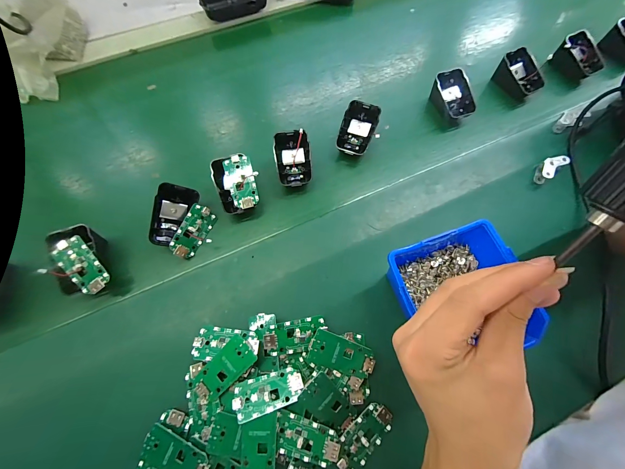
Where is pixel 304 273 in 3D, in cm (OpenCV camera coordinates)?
(-0.9, 4.4, 30.6)

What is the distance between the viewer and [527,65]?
1.328ft

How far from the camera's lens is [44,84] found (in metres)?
0.40

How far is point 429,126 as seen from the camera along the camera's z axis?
0.40m

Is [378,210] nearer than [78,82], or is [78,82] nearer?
[378,210]

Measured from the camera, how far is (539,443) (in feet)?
0.81

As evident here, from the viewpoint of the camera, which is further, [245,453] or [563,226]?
[563,226]

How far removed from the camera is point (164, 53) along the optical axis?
439mm

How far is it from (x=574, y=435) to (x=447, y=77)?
0.42 meters

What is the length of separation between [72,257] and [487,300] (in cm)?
36.9

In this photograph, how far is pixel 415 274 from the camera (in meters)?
0.28

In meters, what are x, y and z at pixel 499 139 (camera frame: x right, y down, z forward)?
(0.266, -0.135, 0.380)

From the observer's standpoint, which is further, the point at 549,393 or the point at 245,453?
the point at 549,393

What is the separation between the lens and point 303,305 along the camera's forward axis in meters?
0.29

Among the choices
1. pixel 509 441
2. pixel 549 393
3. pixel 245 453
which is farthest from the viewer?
pixel 549 393

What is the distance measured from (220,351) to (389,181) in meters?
0.28

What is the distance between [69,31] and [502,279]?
650 millimetres

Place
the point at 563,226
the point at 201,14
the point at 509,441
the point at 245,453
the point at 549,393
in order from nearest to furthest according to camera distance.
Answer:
the point at 509,441
the point at 245,453
the point at 549,393
the point at 563,226
the point at 201,14

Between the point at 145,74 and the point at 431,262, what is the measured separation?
1.629 ft

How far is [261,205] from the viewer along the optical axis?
343mm

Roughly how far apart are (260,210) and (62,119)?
0.34 meters

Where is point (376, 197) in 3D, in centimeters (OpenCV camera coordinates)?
(8.2, -4.7, 34.2)

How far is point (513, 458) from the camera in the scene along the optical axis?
0.14 m
